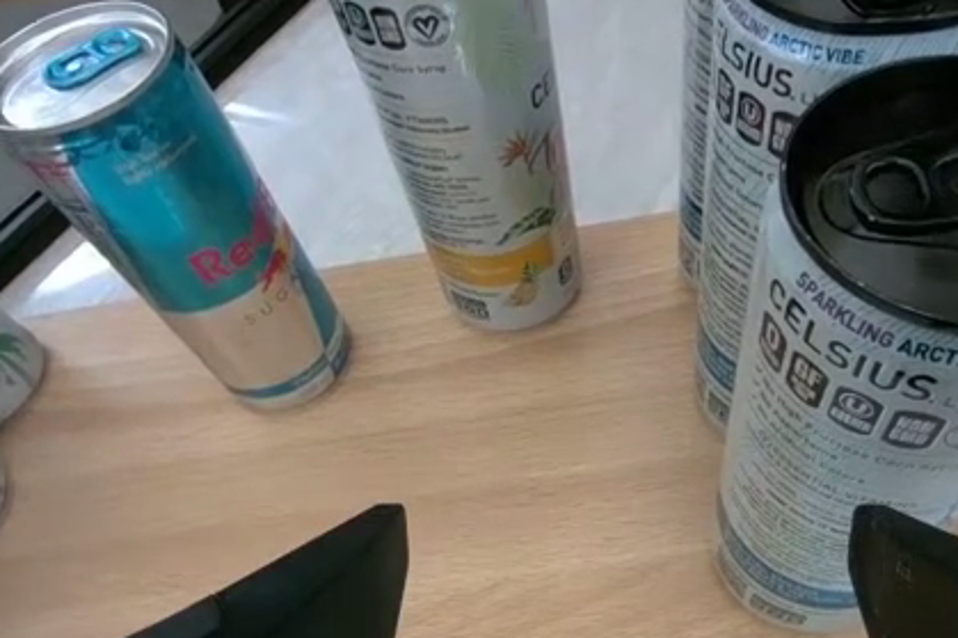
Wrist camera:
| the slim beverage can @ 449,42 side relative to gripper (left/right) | Left |
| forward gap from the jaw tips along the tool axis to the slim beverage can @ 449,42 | 108 mm |
